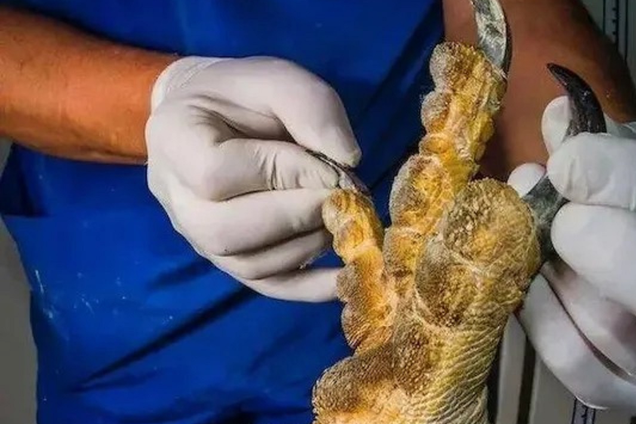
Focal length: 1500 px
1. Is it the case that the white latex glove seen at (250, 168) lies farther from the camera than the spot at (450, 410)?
yep
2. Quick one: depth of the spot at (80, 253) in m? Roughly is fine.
roughly 0.68 m
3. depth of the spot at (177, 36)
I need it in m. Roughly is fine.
roughly 0.67 m
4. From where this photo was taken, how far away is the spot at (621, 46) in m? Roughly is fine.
roughly 0.71 m
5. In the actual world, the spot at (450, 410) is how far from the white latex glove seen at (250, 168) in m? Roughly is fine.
roughly 0.15 m
